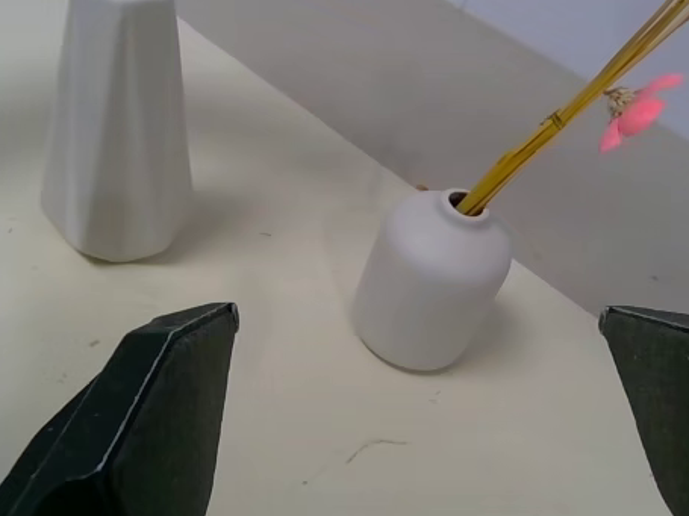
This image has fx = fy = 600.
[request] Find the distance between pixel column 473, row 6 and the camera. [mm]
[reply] 799 millimetres
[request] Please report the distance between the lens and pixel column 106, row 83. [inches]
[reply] 10.5 inches
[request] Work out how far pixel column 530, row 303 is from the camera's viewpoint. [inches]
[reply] 16.0 inches
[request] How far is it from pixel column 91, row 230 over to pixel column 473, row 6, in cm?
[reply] 65.9 centimetres
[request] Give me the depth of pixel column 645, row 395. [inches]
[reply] 3.5 inches
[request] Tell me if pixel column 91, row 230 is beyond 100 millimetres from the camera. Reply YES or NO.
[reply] YES
